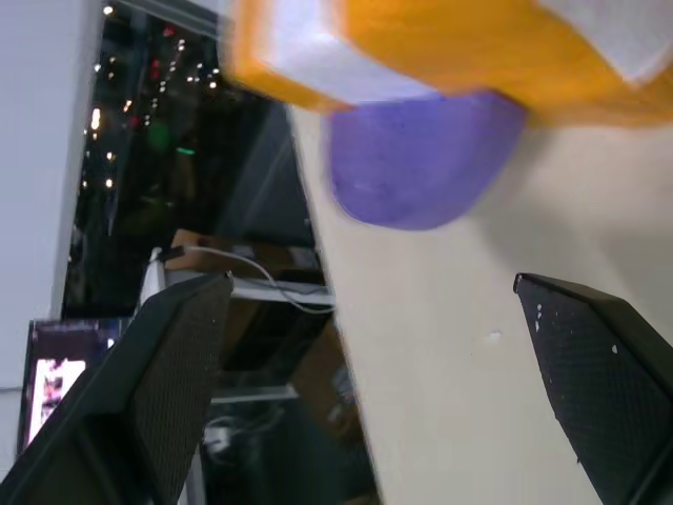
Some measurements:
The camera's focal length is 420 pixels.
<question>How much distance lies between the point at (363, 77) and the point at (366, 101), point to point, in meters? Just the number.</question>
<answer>0.026</answer>
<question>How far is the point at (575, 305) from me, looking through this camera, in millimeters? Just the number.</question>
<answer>78</answer>
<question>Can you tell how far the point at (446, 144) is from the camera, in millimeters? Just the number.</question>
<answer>147</answer>
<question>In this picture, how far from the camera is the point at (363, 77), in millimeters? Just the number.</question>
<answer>144</answer>
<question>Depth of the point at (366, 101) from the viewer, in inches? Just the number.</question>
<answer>6.7</answer>
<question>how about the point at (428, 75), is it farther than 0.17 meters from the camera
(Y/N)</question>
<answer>N</answer>
